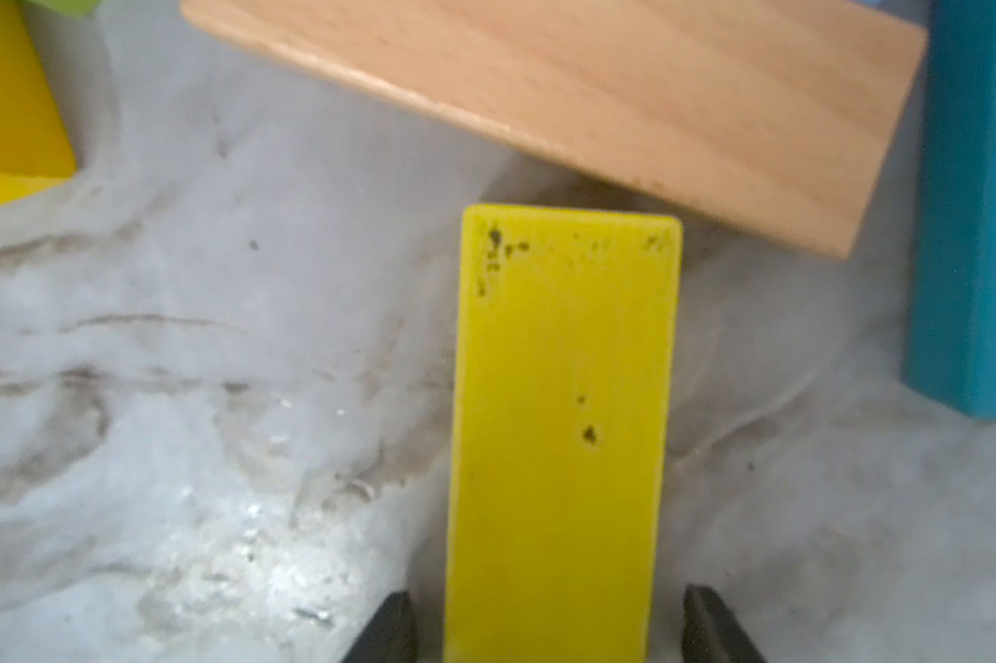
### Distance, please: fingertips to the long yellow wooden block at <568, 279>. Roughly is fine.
About 2 in.

